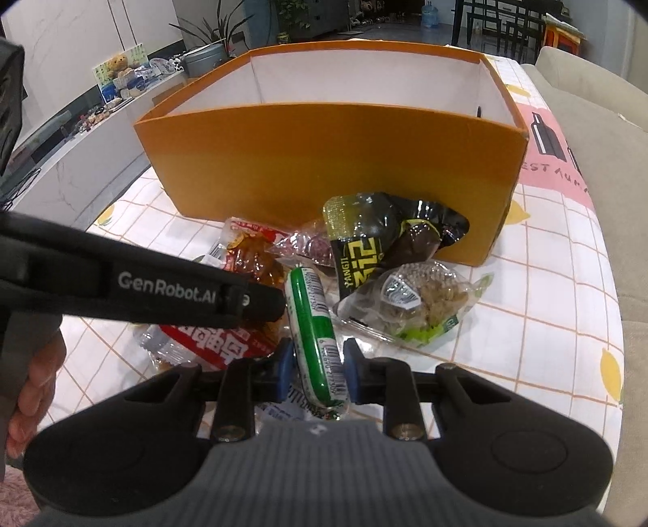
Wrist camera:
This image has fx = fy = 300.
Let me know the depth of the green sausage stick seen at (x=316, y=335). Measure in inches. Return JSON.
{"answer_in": 5.2}
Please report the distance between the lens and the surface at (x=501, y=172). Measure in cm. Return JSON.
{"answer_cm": 14.2}
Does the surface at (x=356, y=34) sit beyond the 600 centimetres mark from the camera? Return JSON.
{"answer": false}
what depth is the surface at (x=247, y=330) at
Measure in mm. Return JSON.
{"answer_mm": 146}
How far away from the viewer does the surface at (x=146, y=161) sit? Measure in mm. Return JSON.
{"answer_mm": 1302}
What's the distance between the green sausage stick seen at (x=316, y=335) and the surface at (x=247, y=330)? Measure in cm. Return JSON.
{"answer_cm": 3.7}
